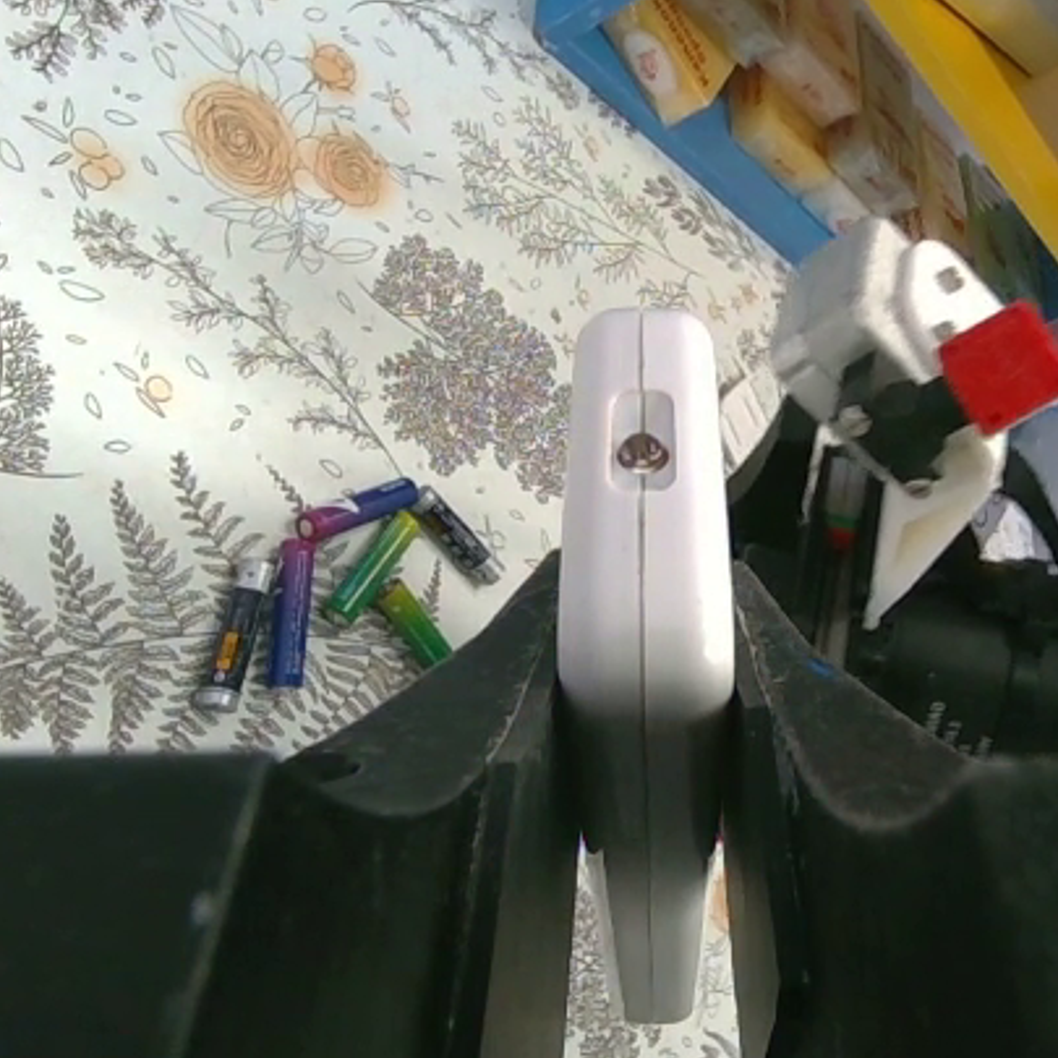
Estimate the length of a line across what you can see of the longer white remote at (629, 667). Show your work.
Physical size ≈ 1.6 cm
Endpoints: (560, 667), (732, 667)
Size in the image = 732 - 560 = 172 px
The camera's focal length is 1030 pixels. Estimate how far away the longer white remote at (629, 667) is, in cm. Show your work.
Distance = focal length × physical size / size in the image = 1030 × 1.6 / 172 = 9.6 cm
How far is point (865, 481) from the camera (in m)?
0.240
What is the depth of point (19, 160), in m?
0.270
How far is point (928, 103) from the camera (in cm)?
68.0
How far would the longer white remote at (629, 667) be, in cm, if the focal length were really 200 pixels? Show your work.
Distance = focal length × physical size / size in the image = 200 × 1.6 / 172 = 1.9 cm
